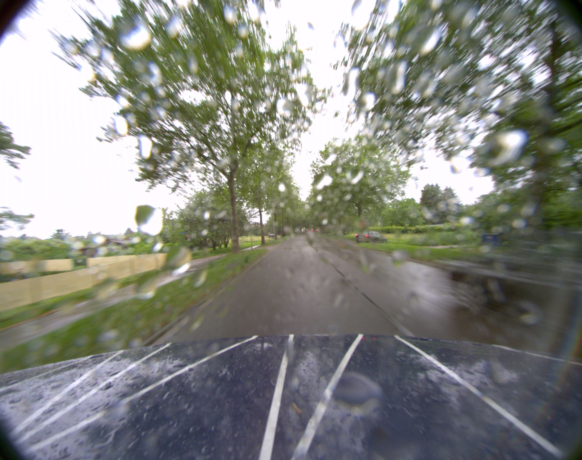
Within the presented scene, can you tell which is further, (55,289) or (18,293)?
(55,289)

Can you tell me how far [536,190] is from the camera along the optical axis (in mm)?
8085

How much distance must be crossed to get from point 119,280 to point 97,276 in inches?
58.2

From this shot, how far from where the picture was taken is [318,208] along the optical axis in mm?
47009

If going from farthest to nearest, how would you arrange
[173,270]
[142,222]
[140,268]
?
[142,222] > [173,270] > [140,268]

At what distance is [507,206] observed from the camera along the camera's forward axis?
20.7 metres

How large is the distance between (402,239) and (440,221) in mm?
38824

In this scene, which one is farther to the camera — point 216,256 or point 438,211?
point 438,211

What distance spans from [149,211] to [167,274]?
5220 centimetres

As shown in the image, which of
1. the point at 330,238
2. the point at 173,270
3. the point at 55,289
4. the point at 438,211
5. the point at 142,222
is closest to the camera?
the point at 55,289

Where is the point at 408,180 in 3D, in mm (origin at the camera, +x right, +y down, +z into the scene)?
(15700, -7052, 27616)

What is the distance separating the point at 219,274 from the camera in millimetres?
7825

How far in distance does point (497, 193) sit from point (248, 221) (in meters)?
33.5

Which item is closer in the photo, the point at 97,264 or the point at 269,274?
the point at 269,274

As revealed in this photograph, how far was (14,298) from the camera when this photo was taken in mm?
7880

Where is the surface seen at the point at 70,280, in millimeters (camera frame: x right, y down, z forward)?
(-10647, 2315, 9815)

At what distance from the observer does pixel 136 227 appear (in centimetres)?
5388

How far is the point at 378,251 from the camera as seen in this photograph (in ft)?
45.3

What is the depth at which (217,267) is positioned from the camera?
10.3m

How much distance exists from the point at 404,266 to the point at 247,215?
103 feet

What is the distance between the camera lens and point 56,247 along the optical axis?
3100 cm

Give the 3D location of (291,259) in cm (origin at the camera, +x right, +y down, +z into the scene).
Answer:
(-3, 162, 1201)

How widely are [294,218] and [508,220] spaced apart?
208ft
